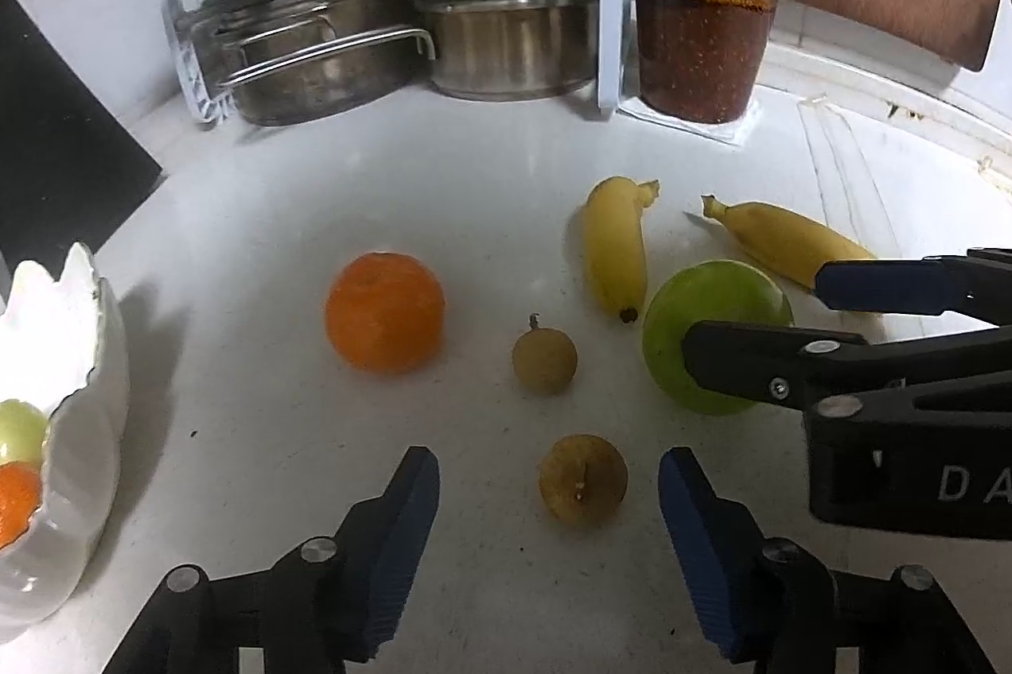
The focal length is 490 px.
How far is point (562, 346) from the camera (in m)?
0.168
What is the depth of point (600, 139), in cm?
30.7
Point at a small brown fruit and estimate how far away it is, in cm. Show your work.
Position in the image: (582, 472)
Edges: (539, 480), (627, 480)
Span in the image = 627 − 539 = 88 px
True span ≈ 2.5 cm
Depth = focal length × true span ÷ span in the image = 490 × 2.5 ÷ 88 = 13.9 cm
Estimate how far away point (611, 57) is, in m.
0.276
